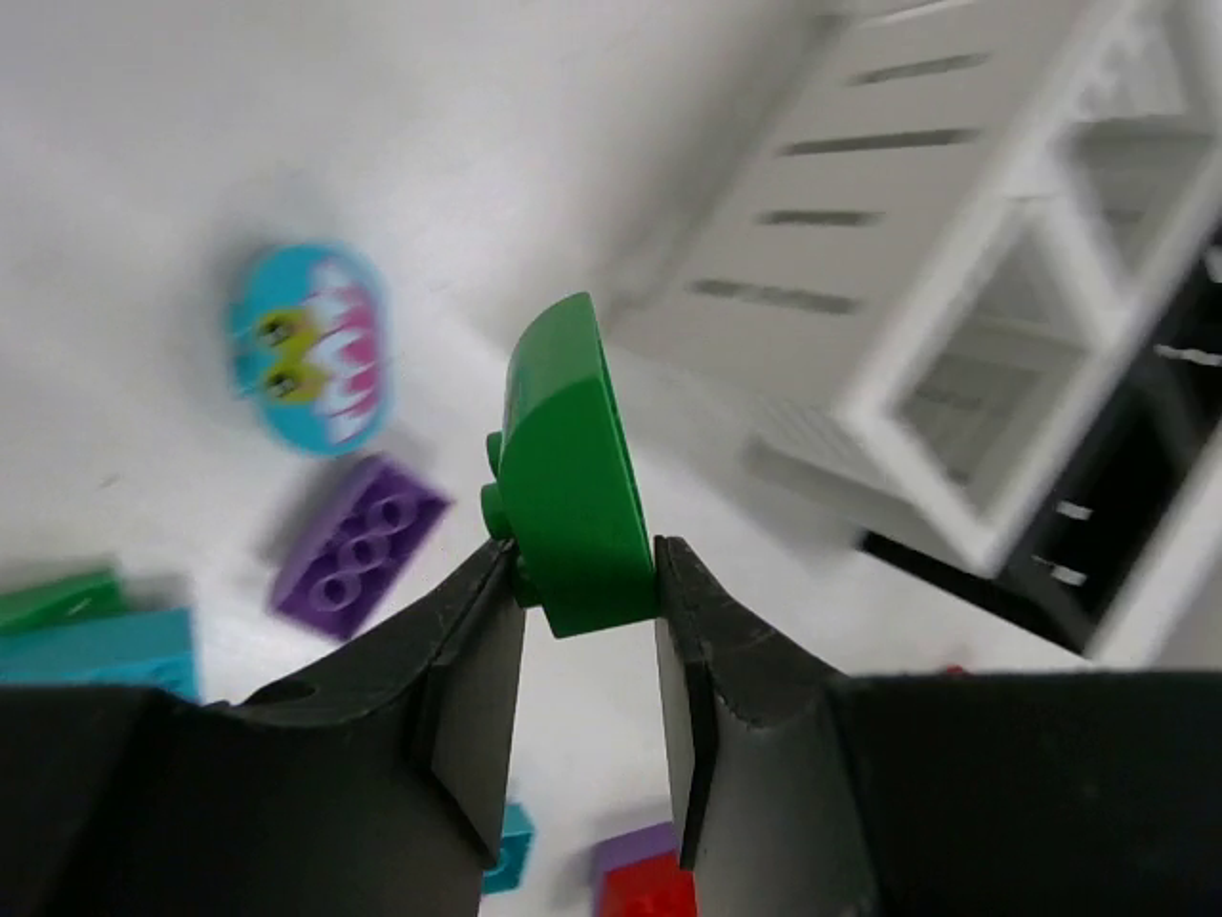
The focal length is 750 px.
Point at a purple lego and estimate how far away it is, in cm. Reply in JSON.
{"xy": [363, 539], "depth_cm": 25.3}
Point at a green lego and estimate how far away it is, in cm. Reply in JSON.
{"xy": [562, 497], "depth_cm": 12.5}
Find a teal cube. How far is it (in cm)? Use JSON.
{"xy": [520, 831], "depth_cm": 32.5}
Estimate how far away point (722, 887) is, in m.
0.078
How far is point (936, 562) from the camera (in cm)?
37.5
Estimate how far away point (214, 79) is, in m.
0.213
